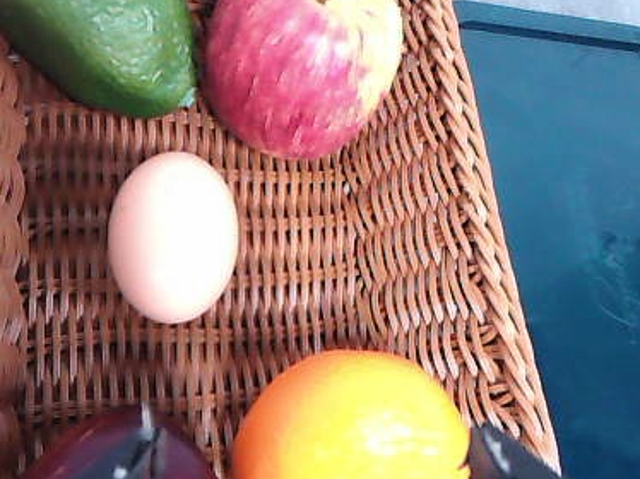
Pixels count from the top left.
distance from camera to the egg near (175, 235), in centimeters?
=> Roughly 25.1 cm.
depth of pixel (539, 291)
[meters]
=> Its depth is about 0.358 m.
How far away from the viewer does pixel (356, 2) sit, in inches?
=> 10.8 in from the camera.
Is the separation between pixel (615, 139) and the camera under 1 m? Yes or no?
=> Yes
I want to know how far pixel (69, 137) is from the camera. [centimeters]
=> Pixel (69, 137) sits about 29.2 cm away.
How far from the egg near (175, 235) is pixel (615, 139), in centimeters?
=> Close to 26.4 cm.
